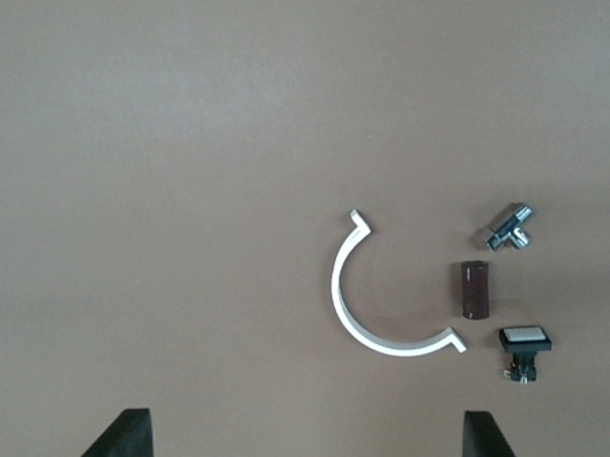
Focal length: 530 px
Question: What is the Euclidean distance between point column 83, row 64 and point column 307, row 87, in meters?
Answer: 0.247

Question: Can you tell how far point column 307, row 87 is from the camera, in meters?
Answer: 0.572

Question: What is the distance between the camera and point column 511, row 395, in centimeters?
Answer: 60.3

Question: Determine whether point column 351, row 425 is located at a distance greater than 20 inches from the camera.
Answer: yep

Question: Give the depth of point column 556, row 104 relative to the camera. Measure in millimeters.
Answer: 543

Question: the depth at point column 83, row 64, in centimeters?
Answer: 59.7

